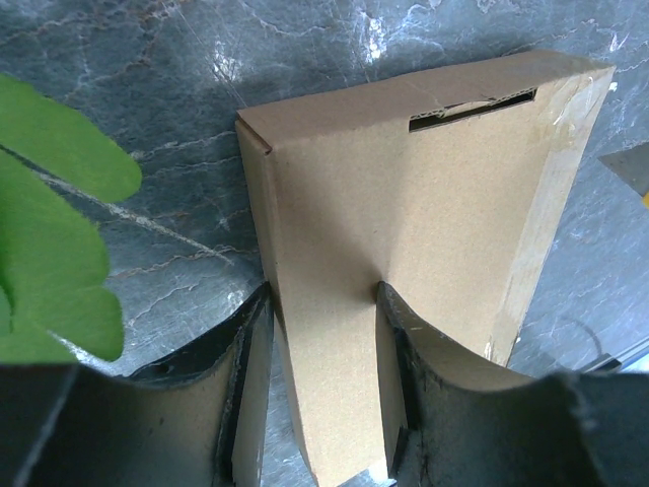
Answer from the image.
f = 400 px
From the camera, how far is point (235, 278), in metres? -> 0.148 metres.
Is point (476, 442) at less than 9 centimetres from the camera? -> Yes.
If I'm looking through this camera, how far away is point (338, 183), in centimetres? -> 10.9 centimetres.
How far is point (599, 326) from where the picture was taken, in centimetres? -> 43.0 centimetres.
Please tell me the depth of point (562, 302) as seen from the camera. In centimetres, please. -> 33.3 centimetres.
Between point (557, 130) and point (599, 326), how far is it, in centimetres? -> 38.1 centimetres.
